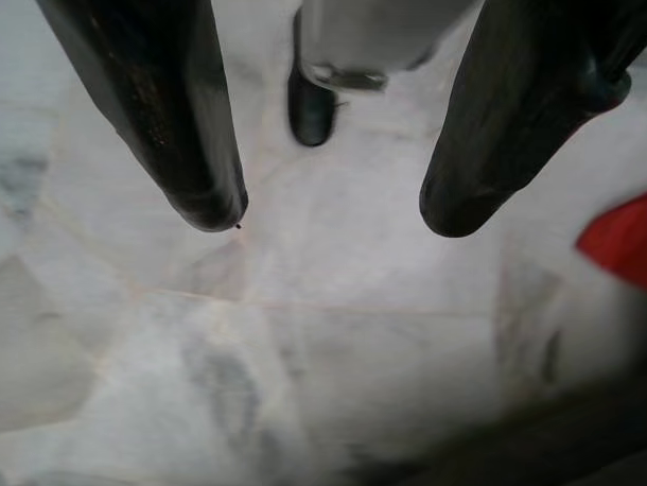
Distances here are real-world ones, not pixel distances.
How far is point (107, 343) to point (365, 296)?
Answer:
40.8 centimetres
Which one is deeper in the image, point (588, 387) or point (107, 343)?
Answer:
point (588, 387)
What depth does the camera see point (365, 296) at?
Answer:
67.6 centimetres
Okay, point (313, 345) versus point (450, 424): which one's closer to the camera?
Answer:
point (313, 345)
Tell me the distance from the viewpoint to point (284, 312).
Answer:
66.1 centimetres
